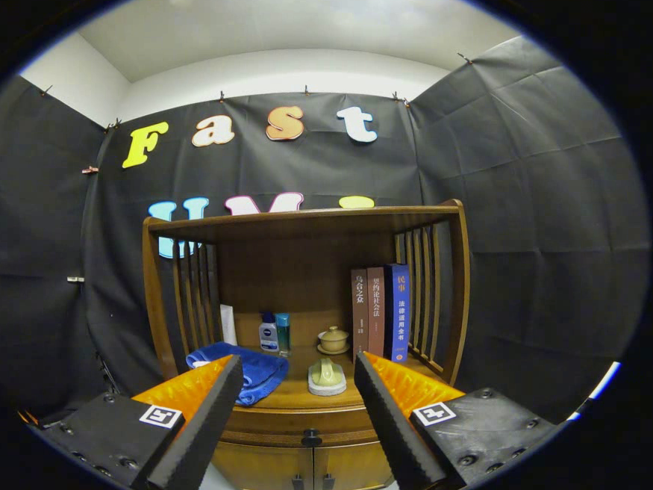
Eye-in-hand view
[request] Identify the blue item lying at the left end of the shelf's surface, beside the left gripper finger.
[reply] A blue cloth or towel
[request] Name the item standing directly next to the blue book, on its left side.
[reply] A reddish-brown book
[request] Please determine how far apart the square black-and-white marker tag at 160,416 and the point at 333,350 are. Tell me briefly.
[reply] I'd say 23.2 in.
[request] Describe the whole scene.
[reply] A fisheye view shows a brown wooden cabinet with an open shelf holding toiletries, a blue cloth, a small lidded pot and some thick books. Black sheeting covers the walls behind it, with large colourful letters stuck on, the top row spelling "Fast". Two gripper fingers with orange inserts and black-and-white tags reach in from the bottom.
